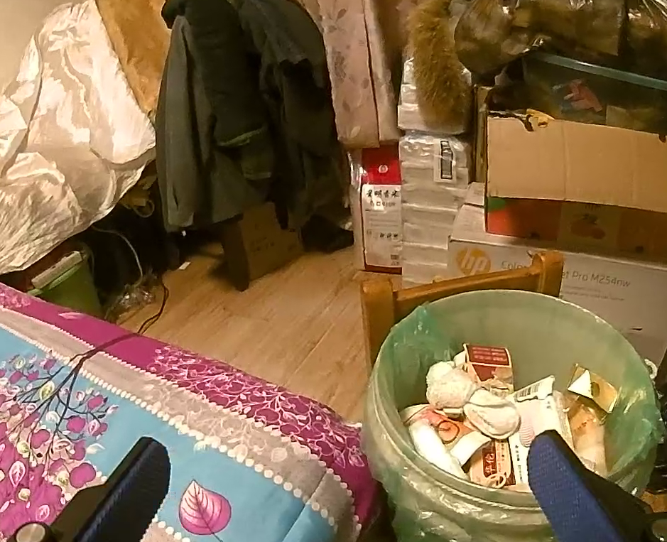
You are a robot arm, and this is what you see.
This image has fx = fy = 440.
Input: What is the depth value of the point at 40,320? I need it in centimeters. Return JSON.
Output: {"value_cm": 53.5}
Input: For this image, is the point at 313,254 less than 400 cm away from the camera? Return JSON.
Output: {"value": true}
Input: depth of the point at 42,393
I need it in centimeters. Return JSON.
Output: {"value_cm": 40.3}
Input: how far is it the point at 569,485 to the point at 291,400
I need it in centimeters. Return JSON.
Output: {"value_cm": 31.8}
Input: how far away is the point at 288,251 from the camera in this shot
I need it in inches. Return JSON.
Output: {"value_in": 65.1}
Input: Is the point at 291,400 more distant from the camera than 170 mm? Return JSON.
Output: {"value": true}
